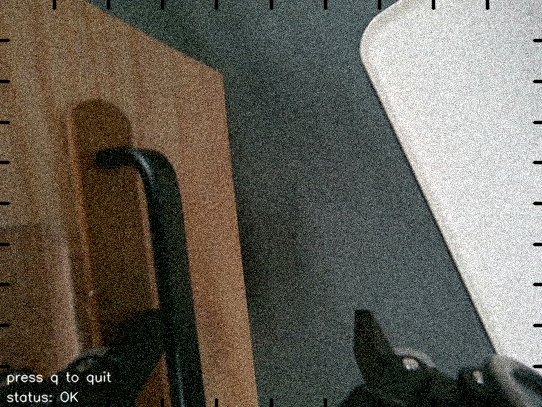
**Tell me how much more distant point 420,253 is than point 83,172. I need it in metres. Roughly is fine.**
0.20 meters more distance.

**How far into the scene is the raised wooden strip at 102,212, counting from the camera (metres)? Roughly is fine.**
The camera is 0.14 meters from the raised wooden strip at 102,212.

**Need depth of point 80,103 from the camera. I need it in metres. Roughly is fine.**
About 0.14 meters from the camera.

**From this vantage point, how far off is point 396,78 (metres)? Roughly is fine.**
Close to 0.33 meters.

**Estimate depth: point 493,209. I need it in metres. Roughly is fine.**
The depth is 0.30 meters.

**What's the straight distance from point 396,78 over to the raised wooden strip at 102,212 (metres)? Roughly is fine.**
Around 0.30 meters, point to point.

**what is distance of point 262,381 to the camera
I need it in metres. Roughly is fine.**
Its depth is about 0.43 meters.

